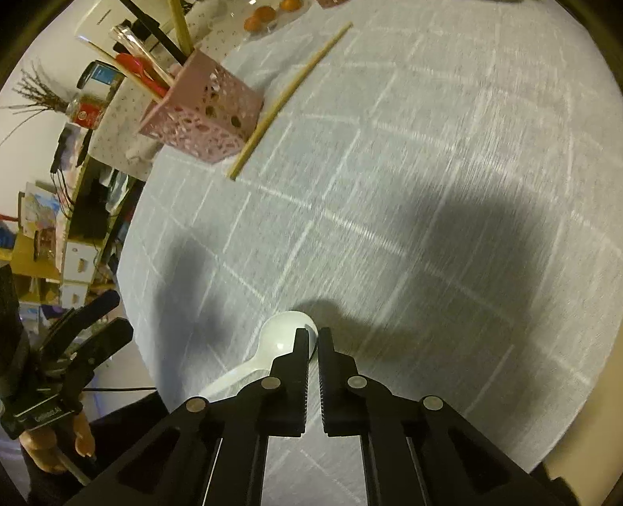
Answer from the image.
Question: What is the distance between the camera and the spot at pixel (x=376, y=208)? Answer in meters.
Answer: I'd estimate 0.135 m.

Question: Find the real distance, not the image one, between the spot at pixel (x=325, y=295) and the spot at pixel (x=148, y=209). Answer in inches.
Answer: roughly 13.5 in

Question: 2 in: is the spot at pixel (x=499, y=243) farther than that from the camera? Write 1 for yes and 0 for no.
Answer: 1

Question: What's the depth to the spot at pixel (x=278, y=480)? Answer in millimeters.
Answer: It's roughly 126 mm from the lens.

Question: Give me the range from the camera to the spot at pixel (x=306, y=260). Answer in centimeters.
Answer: It's roughly 15.2 cm from the lens.

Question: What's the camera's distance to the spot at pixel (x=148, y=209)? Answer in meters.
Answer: 0.325 m, roughly.

